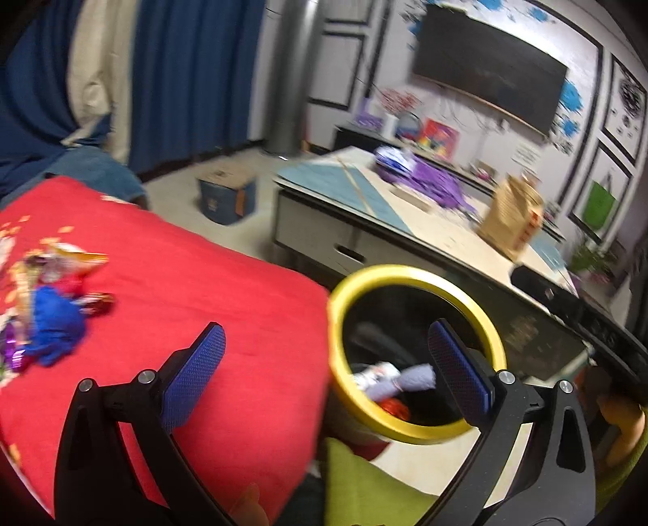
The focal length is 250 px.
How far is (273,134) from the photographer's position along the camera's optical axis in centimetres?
207.7

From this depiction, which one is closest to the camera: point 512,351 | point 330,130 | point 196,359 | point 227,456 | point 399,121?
point 196,359

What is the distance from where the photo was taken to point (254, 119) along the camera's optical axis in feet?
6.648

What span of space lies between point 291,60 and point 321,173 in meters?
1.580

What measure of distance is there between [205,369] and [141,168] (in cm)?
190.3

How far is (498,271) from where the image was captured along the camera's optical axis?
604 mm

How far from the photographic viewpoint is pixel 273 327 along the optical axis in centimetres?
19.0

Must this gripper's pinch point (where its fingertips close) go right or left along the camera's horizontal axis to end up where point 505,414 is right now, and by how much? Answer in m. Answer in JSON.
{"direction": "right", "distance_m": 0.051}

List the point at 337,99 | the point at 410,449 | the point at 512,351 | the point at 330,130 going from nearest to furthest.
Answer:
the point at 410,449
the point at 512,351
the point at 337,99
the point at 330,130

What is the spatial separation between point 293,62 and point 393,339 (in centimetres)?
219.9

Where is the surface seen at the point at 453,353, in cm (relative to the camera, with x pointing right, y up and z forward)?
(5.0, -3.7, 8.2)

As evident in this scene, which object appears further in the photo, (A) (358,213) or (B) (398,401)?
(A) (358,213)

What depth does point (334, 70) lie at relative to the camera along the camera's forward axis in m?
1.830

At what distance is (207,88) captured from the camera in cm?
141.5

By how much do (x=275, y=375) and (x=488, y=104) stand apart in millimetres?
2137

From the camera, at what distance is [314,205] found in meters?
0.761

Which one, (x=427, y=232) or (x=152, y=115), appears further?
(x=152, y=115)

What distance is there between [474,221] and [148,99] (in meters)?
1.947

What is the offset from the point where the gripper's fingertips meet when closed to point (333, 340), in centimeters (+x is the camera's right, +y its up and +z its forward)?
(1.0, -5.7, 13.3)

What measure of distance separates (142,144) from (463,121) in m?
2.405

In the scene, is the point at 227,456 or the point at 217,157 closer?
the point at 227,456

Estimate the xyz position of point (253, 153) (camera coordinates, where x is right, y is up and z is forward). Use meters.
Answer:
(-0.665, 0.982, 2.153)

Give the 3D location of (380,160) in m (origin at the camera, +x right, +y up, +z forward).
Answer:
(0.229, 0.393, 0.936)

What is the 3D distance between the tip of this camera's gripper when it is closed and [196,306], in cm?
12.0

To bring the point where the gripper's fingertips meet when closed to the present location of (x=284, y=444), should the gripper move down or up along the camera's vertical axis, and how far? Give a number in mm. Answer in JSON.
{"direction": "down", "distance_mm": 93}

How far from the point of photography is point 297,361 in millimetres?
178

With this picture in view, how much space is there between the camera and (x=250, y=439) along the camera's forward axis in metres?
0.122
